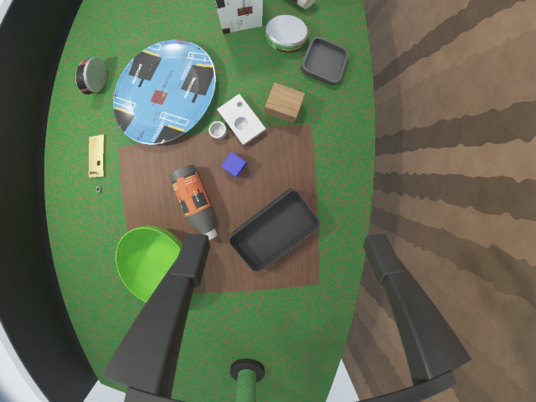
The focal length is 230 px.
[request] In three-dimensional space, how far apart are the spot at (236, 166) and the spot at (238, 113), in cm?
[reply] about 9.9 cm
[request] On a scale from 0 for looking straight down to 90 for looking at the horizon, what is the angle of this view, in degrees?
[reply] about 7 degrees
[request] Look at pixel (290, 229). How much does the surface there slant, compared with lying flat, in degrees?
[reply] about 0 degrees
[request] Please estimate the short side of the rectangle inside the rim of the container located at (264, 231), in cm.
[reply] about 8.2 cm
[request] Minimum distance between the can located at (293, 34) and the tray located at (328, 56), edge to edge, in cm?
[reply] about 0.9 cm
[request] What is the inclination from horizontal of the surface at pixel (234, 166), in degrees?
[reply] about 0 degrees
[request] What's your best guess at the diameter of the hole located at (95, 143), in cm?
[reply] about 2.4 cm
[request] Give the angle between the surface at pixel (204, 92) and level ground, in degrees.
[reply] about 24 degrees
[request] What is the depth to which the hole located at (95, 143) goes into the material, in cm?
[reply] about 0.5 cm
